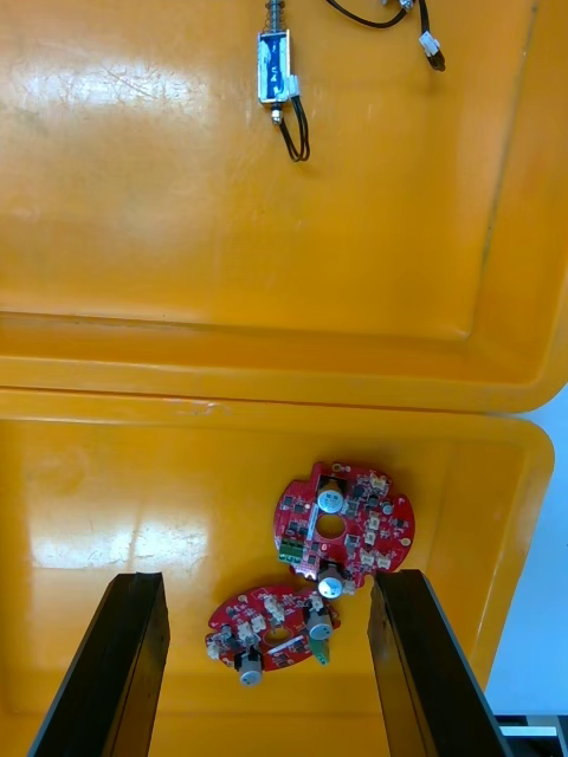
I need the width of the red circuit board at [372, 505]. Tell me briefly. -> The red circuit board at [372, 505] measures 9.0 centimeters across.
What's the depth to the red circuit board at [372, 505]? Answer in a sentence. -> Relative to the camera, the red circuit board at [372, 505] sits at a depth of 29.3 centimeters.
